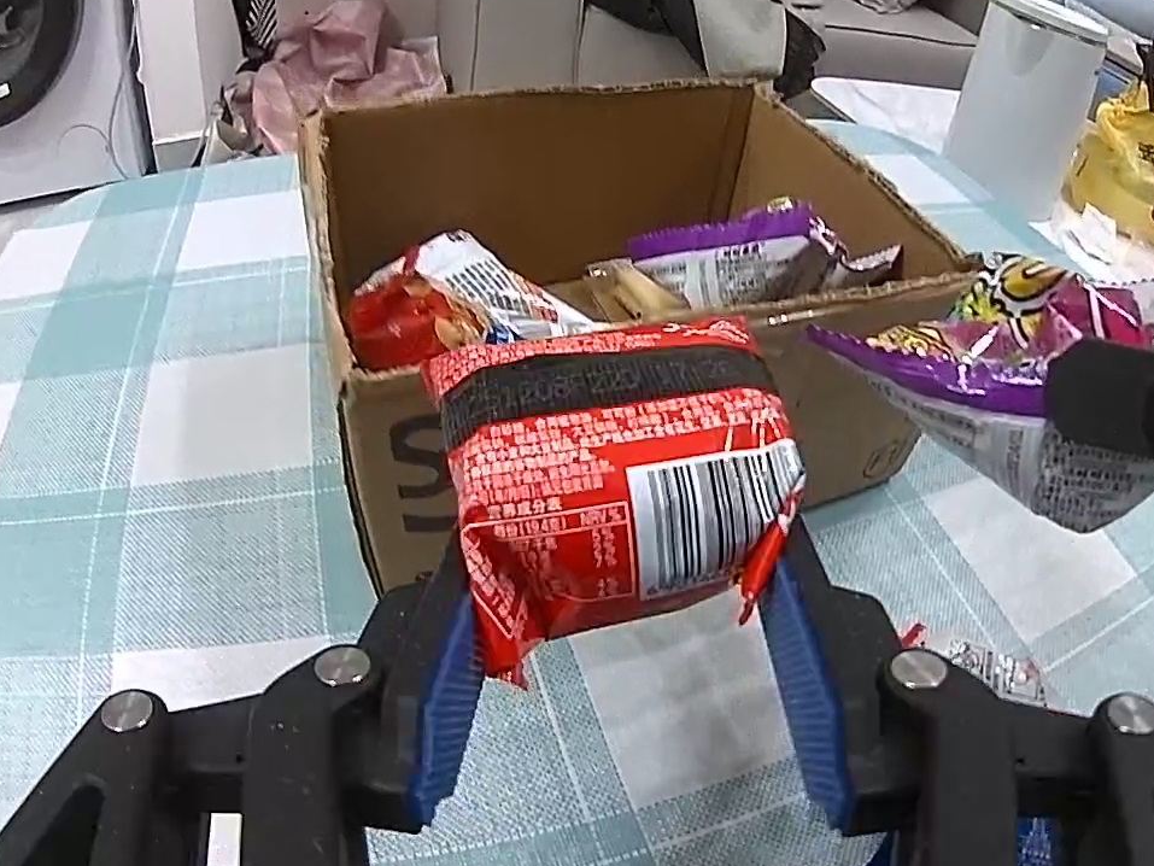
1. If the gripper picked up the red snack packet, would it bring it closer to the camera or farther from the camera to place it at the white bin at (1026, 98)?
Farther.
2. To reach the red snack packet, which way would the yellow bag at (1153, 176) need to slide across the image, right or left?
Left.
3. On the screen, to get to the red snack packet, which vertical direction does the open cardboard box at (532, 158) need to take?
Down.
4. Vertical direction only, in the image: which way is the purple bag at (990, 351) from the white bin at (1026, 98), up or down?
Down.
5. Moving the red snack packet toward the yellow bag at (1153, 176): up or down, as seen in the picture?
Up.
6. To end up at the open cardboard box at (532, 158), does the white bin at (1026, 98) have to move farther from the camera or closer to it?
Closer.
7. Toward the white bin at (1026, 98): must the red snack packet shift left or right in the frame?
Right.
